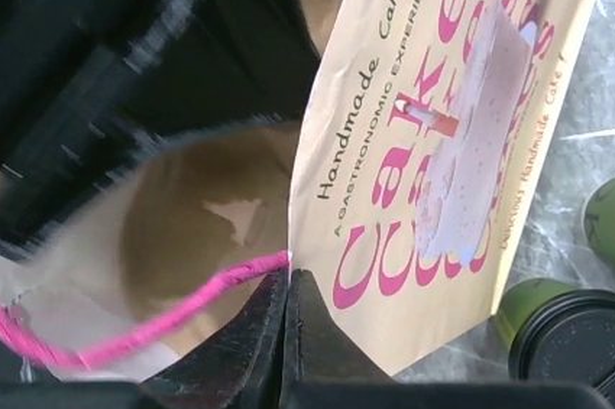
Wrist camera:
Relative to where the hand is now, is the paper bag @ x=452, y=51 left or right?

Right, that's it.

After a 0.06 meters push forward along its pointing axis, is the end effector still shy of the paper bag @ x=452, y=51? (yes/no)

yes

